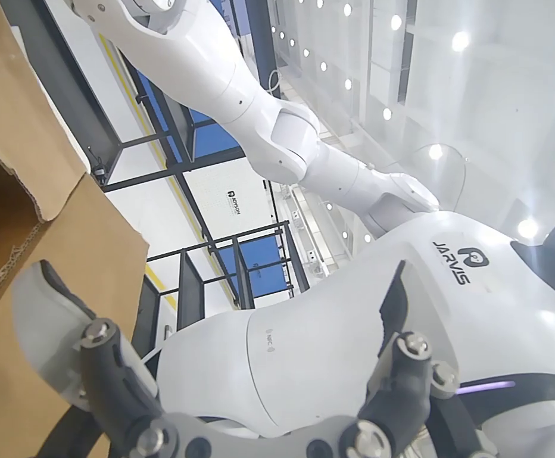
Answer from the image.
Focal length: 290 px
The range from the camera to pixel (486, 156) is 13.8 ft.
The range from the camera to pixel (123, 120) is 8.0 ft.
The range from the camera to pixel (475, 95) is 13.3 ft.
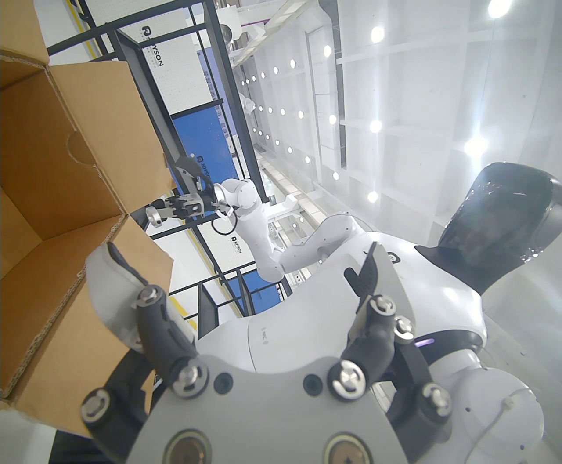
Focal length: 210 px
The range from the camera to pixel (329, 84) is 15.3 ft.
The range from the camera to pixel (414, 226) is 13.8 ft.
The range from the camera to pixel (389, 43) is 10.5 ft.
